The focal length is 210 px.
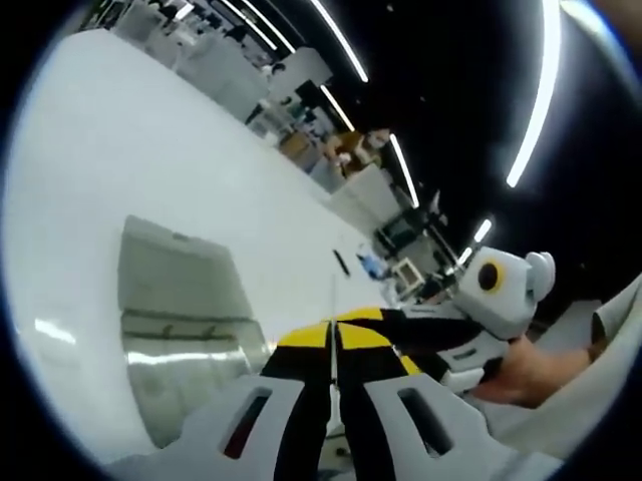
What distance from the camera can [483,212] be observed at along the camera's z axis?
3.52 metres

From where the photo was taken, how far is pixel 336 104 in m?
4.40

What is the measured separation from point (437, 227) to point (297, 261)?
527.0 centimetres

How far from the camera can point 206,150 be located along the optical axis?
0.46 meters

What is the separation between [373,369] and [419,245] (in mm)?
5121

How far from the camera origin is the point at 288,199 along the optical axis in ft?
2.49

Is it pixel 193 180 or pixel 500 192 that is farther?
pixel 500 192

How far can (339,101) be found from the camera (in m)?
4.40

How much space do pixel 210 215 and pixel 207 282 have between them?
15.8 cm

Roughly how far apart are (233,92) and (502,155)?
3.32 m

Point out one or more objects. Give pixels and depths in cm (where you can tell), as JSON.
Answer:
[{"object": "grey dual guide fixture", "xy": [176, 301], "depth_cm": 17.3}, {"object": "divider", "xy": [333, 292]}]

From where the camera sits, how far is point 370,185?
1270 mm

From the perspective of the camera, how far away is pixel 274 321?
0.32 metres

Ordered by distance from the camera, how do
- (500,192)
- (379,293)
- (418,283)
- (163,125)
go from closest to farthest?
1. (163,125)
2. (379,293)
3. (418,283)
4. (500,192)

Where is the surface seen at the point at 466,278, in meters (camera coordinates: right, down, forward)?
(0.125, 0.041, 0.163)

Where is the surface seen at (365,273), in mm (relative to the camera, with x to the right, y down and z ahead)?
(166, 187, 979)

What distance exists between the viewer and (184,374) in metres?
0.14

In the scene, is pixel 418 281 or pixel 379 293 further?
pixel 418 281
